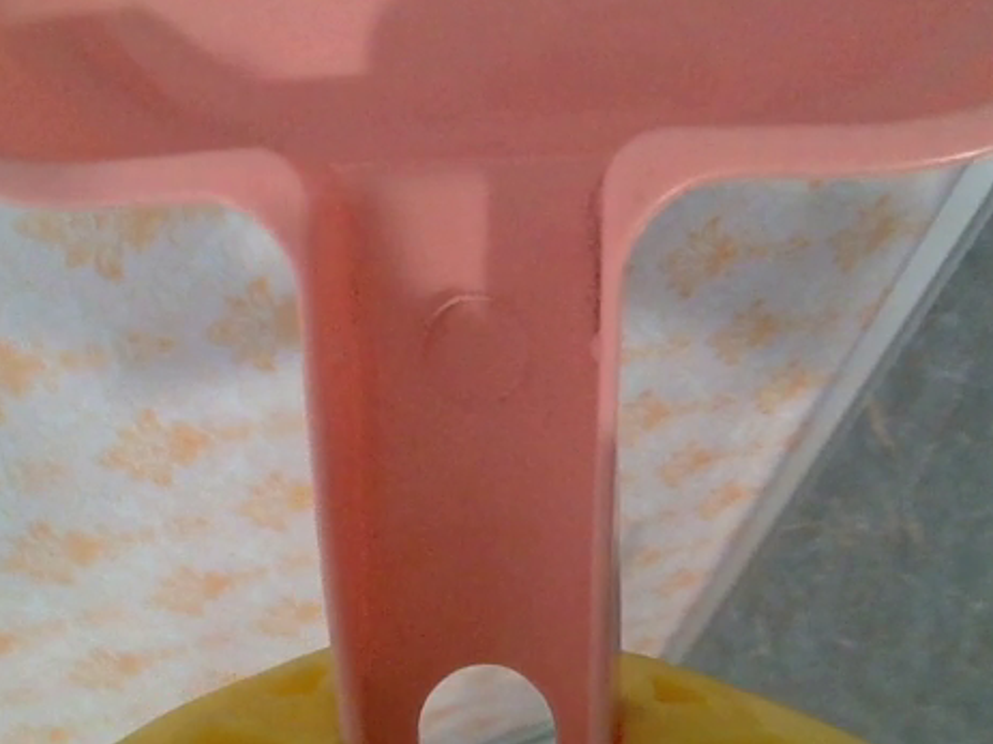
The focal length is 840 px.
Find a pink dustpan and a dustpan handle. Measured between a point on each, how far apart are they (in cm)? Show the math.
Pink dustpan: at (453, 78), depth: about 9.9 cm
Dustpan handle: at (462, 374), depth: about 7.2 cm
Offset across the image: about 3.5 cm
Depth offset = 9.9 - 7.2 = 2.7 cm
Total distance = sqrt(offset across the image^2 + depth offset^2) = sqrt(3.5^2 + 2.7^2) = 4.4 cm
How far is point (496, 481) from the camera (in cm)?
7.3
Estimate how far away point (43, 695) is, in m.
0.550
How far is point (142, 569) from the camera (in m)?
0.493
